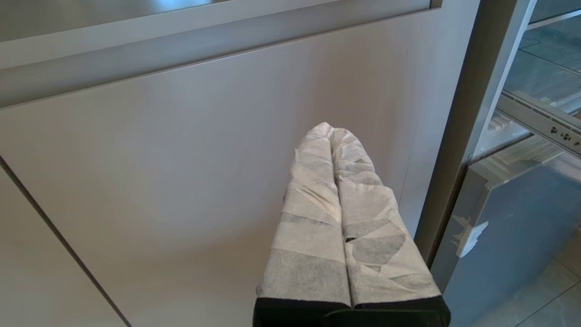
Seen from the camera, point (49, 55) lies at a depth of 0.254 m.
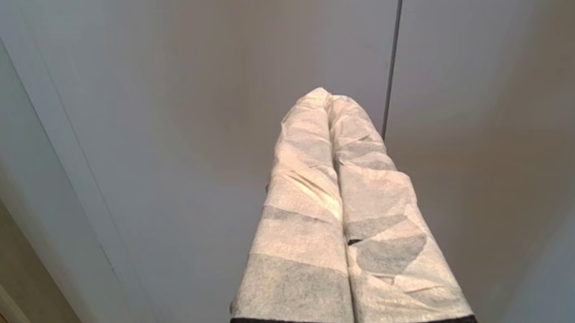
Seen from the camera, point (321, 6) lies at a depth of 0.468 m.
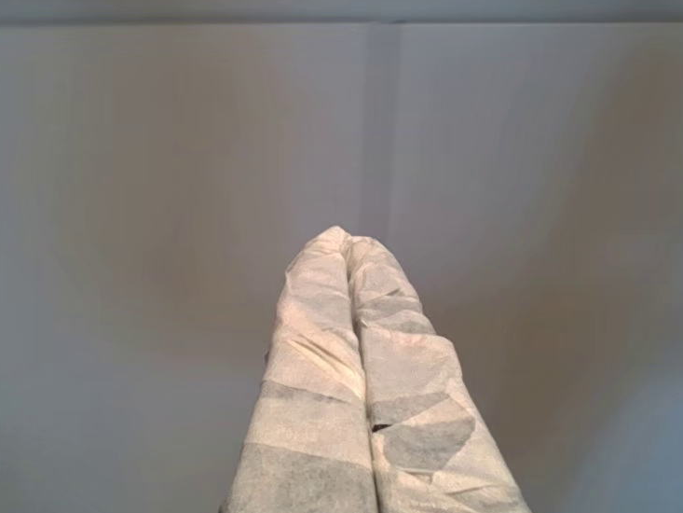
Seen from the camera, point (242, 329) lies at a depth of 0.591 m.
